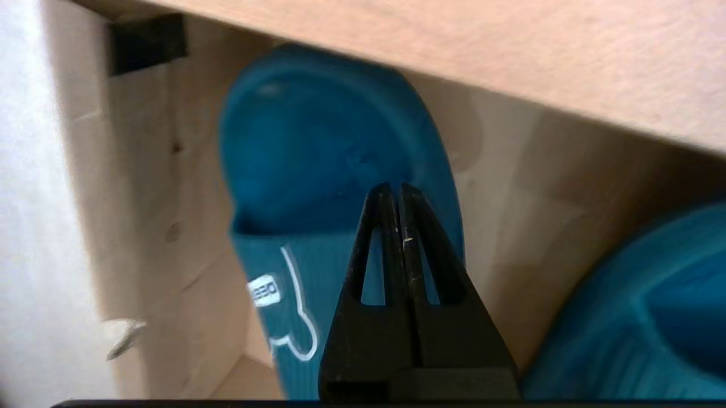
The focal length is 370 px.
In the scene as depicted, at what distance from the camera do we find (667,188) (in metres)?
0.188

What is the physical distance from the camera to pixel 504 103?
20.2cm

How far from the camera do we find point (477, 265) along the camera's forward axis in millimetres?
247

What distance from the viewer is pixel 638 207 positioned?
0.647ft

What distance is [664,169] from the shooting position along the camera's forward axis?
185mm

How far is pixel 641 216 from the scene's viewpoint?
7.79 inches
